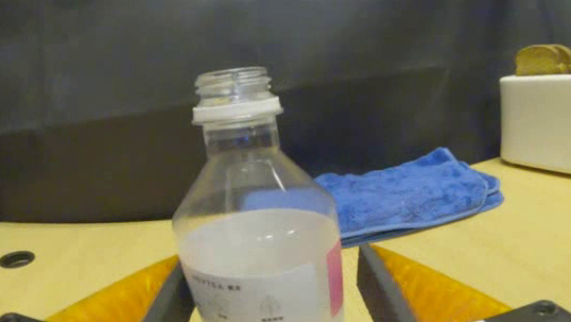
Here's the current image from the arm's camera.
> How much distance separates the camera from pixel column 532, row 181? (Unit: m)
Around 0.446 metres.
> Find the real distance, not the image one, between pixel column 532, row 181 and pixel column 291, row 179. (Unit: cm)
Around 51.8 centimetres.
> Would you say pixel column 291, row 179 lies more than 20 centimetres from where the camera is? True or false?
False.
